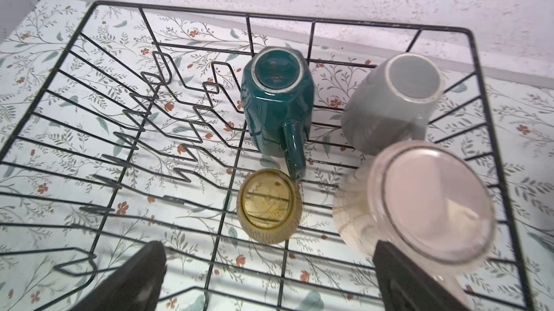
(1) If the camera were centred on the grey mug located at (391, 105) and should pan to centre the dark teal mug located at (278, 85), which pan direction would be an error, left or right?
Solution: Right.
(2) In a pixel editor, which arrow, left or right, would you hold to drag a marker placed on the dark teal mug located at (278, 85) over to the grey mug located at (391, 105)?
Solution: Right.
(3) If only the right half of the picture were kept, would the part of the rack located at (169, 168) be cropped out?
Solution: Yes.
